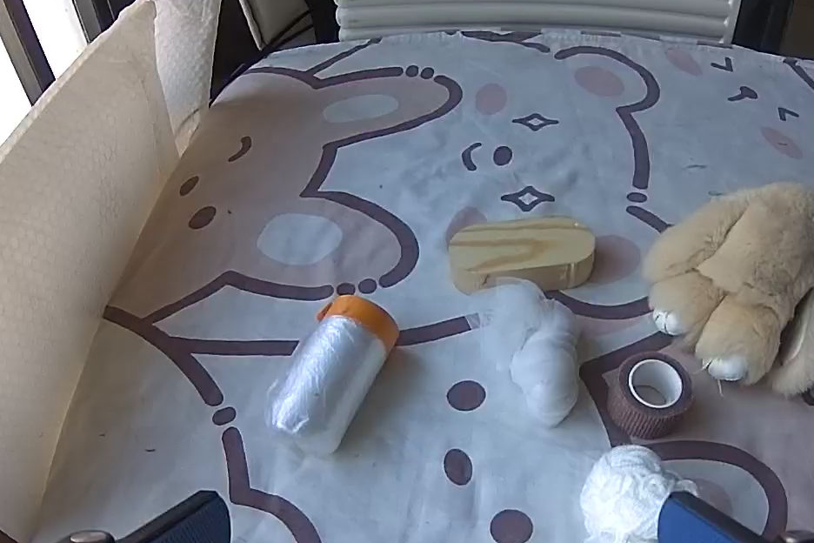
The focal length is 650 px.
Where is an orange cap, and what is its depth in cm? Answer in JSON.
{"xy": [360, 310], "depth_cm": 36.1}
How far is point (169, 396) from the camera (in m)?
0.387
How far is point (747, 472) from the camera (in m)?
0.327
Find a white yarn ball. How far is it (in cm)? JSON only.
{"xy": [626, 491], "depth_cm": 28.3}
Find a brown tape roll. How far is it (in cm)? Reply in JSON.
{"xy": [650, 392], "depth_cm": 35.7}
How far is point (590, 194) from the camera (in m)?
0.463
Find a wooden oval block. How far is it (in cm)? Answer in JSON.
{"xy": [543, 251], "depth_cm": 40.0}
